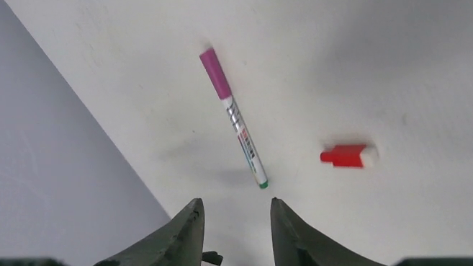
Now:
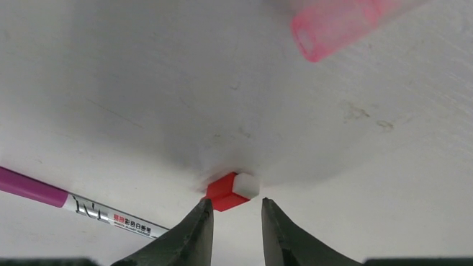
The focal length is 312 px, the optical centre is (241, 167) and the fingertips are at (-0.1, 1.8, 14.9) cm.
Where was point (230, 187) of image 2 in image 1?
[357, 152]
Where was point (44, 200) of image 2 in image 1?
[217, 87]
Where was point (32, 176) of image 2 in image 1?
[223, 67]
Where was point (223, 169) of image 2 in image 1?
[362, 138]
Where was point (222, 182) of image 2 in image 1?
[350, 148]
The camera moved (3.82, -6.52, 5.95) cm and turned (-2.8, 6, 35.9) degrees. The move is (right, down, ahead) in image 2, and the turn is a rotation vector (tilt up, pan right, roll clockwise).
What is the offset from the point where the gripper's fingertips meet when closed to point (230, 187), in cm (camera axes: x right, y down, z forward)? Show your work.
Same point in image 1: (357, 152)
Lens distortion: small
Corrected for the turn = (357, 152) rotated by (2.8, -6, -35.9) degrees = (290, 84)
Shift in y = 84 - 187 = -103 px
Pixels from centre = 84 - 167 = -83 px
Depth = (focal length · move down - pixels from centre · move ahead) / shift = (312 · (-6.52) - (-83) · 5.95) / (-103) = (-2034.24 - (-493.85)) / (-103) = -1540.39 / (-103) = 15.0 cm
Right of the camera = (x - centre x) · depth / focal length = (230 - 241) · 15.0 / 312 = -0.5 cm
Down from the camera = (y - centre y) · depth / focal length = (187 - 167) · 15.0 / 312 = 1.0 cm
Offset = (right, down, depth) - fingertips = (-0.5, 1.0, 15.0) - (-0.1, 1.8, 14.9) = (-0.4, -0.8, 0.1) cm
Between the fingers? maybe
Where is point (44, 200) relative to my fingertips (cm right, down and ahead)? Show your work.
Same point in image 1: (217, 87)
Lens distortion: small
Corrected for the turn = (217, 87) rotated by (2.8, -6, -35.9) degrees = (137, 110)
Shift in x = 137 - 44 = 93 px
Pixels from centre = 137 - 241 = -104 px
Depth = (focal length · move right - pixels from centre · move ahead) / shift = (312 · 3.82 - (-104) · 5.95) / 93 = (1191.84 - (-618.8)) / 93 = 1810.64 / 93 = 19.5 cm
Right of the camera ≈ -12.5 cm
Down from the camera ≈ 2.1 cm
Offset = (right, down, depth) - fingertips = (-12.5, 2.1, 19.5) - (-0.1, 1.8, 14.9) = (-12.4, 0.3, 4.6) cm
Between the fingers? no
